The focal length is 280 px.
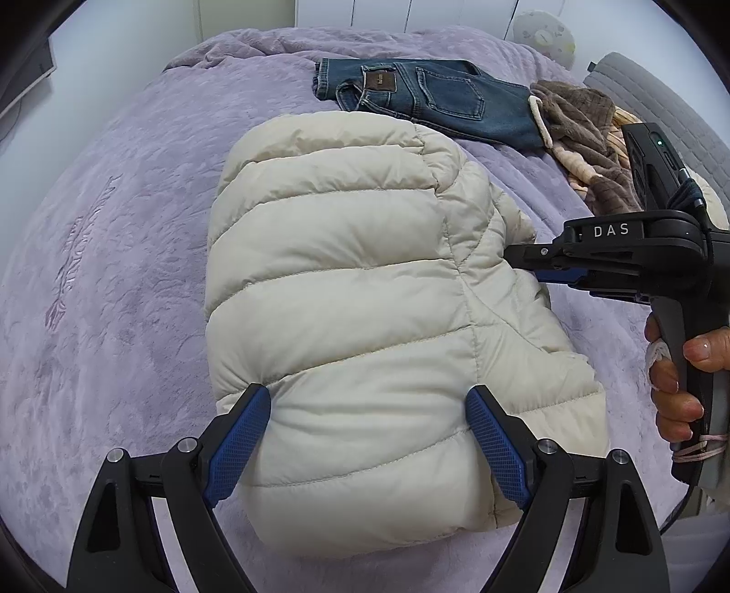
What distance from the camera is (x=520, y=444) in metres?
0.071

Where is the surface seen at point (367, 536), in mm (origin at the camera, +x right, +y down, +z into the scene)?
(0, 88, 84)

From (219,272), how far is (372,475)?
11.3 cm

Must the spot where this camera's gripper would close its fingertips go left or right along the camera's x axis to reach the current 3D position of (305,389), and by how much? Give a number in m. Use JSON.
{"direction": "left", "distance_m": 0.023}

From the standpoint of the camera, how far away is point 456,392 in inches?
4.18

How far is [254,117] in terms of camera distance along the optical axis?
34.2 centimetres

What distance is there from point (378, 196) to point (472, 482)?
0.445 ft

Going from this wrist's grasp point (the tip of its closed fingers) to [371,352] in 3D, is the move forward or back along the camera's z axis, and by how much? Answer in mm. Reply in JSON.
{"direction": "back", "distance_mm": 25}

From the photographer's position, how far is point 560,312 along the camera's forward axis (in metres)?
0.257

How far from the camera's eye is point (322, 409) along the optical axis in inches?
3.80

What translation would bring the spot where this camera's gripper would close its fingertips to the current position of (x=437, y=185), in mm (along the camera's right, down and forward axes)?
(40, -105, 13)

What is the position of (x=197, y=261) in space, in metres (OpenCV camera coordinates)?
(-0.155, -0.045, 0.221)

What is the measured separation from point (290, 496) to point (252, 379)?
5.0cm

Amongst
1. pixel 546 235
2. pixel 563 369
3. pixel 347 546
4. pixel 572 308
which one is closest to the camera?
pixel 347 546

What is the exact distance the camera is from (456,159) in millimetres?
157

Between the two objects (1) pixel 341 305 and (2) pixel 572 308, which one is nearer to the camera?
(1) pixel 341 305

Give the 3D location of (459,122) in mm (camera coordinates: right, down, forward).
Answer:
(152, -311, 371)

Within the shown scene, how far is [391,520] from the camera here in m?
0.083

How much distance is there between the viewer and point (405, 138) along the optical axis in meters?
0.153

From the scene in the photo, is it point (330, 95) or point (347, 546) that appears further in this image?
point (330, 95)

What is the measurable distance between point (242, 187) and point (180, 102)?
558 millimetres

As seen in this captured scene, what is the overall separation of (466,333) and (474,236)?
0.065 metres

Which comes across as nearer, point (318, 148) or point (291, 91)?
point (318, 148)

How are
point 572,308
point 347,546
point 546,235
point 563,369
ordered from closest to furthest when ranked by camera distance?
point 347,546 → point 563,369 → point 572,308 → point 546,235

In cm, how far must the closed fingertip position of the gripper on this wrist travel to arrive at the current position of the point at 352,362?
3.1

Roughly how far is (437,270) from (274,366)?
83 millimetres

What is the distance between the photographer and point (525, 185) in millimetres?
351
